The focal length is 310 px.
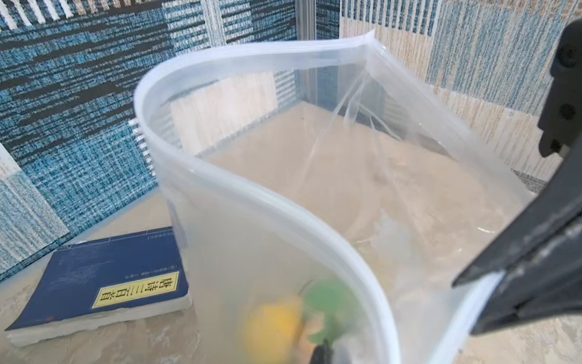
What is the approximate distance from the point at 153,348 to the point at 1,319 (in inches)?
7.68

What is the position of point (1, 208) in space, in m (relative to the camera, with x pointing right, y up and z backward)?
(-0.370, -0.034, -0.453)

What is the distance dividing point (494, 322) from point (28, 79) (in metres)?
0.54

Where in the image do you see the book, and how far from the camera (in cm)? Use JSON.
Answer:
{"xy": [110, 289], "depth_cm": 41.0}

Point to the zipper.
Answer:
[446,351]

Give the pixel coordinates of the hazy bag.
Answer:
(243, 217)

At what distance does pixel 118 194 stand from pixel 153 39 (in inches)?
9.60

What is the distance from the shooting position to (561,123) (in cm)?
10.9

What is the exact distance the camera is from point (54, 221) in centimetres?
50.3

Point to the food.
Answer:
(272,331)

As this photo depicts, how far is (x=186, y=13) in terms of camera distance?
0.54 metres

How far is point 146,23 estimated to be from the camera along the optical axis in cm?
49.9

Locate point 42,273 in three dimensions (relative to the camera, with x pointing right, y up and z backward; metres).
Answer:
(-0.328, -0.116, -0.459)

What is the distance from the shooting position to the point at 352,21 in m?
0.65

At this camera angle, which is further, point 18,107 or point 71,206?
point 71,206

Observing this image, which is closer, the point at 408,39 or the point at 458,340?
the point at 458,340

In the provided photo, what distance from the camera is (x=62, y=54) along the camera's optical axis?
0.44 meters

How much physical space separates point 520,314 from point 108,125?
1.846 ft

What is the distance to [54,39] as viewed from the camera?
43.1 cm

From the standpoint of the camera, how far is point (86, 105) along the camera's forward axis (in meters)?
0.48

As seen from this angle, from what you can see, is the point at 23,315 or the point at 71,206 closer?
the point at 23,315
